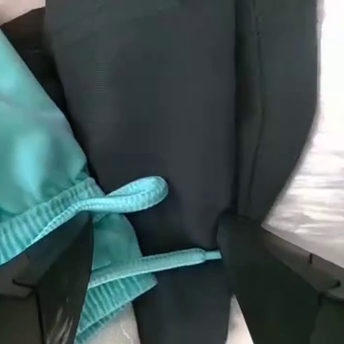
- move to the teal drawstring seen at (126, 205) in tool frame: 1.1 cm to the left, 0.9 cm up, 0.2 cm back
